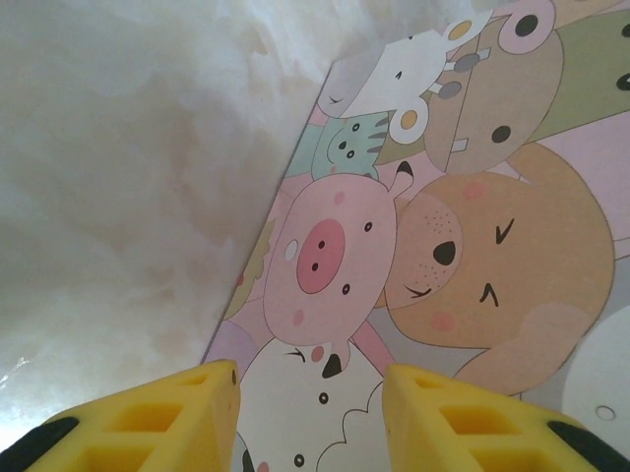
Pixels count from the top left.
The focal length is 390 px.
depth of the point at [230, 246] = 15.9 cm
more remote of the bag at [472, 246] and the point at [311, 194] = the point at [311, 194]
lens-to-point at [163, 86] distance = 13.4 cm
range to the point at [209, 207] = 15.1 cm
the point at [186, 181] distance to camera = 14.3 cm
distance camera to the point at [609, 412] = 7.8 cm
